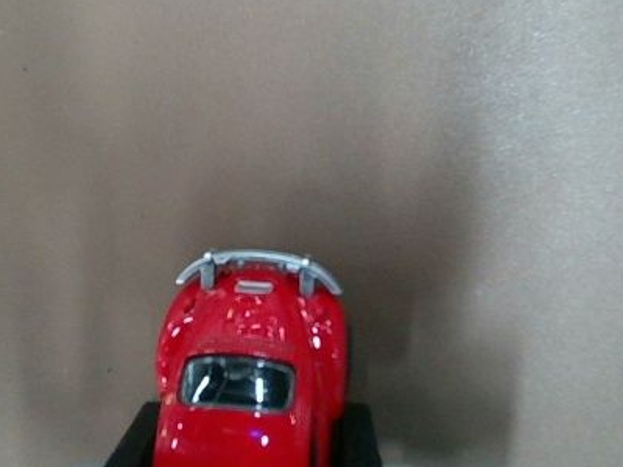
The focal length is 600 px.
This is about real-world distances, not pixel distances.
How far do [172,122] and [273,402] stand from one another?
73 mm

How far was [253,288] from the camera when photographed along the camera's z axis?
0.130 metres

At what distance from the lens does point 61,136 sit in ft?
0.502

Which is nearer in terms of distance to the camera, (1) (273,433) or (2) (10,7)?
(1) (273,433)

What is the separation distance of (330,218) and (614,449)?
0.288ft

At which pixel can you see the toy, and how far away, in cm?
[249,452], 11.8 cm

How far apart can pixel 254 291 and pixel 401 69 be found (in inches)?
2.41

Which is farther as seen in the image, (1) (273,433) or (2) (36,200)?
(2) (36,200)

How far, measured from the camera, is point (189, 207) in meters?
0.151

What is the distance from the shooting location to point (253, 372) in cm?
12.1

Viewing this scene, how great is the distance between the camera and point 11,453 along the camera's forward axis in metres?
0.169

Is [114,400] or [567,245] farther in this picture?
[114,400]

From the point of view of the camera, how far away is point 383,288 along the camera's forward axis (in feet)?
0.485

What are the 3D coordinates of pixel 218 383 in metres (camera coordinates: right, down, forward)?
(-0.019, 0.030, 0.121)

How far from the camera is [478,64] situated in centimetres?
13.7

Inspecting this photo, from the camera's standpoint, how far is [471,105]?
139 mm

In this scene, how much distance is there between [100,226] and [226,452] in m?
0.070

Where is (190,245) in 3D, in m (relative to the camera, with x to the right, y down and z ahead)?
(-0.031, 0.003, 0.153)
